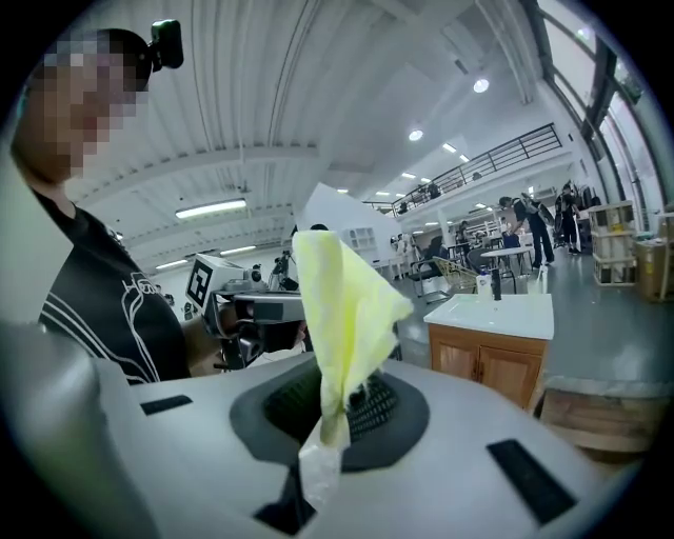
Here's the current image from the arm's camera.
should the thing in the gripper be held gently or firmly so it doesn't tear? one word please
gently
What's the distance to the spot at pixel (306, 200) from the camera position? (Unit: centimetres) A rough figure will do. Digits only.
325
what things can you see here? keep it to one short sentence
a yellow cloth, a white-topped wooden cabinet, a person in a black shirt, some tables and chairs, and stacked crates.
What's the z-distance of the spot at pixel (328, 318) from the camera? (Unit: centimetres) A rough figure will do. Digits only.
9
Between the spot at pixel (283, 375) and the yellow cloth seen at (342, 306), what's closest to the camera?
spot at pixel (283, 375)
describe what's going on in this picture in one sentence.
a gripper holds up a piece of fabric in a big, bright workshop-like room, with a person standing close by on the left and others in the background.
